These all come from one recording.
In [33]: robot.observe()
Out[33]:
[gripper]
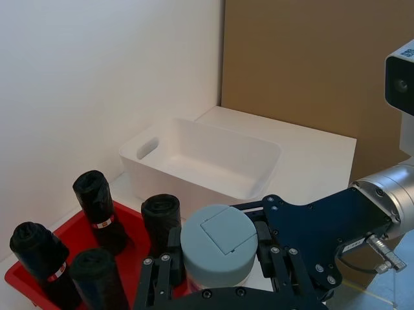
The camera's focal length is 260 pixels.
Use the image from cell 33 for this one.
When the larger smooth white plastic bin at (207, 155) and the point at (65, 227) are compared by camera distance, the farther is the larger smooth white plastic bin at (207, 155).
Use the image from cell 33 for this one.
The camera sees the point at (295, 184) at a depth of 60.5 centimetres.
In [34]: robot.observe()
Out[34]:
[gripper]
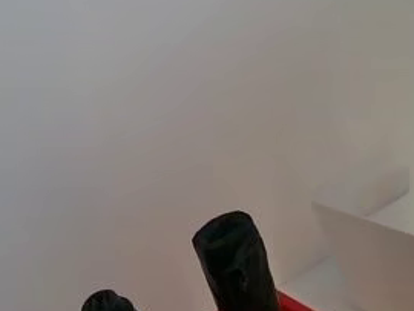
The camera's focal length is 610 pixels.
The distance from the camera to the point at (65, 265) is 51.5 centimetres.
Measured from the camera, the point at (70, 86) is 49.7 centimetres away.
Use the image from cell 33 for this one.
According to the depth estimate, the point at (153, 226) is 31.8 centimetres from the camera.
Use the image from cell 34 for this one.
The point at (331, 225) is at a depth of 51.5 centimetres.
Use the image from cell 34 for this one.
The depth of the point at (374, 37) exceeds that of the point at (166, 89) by 9.9 centimetres.
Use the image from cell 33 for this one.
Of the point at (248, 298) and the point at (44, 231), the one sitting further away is the point at (44, 231).
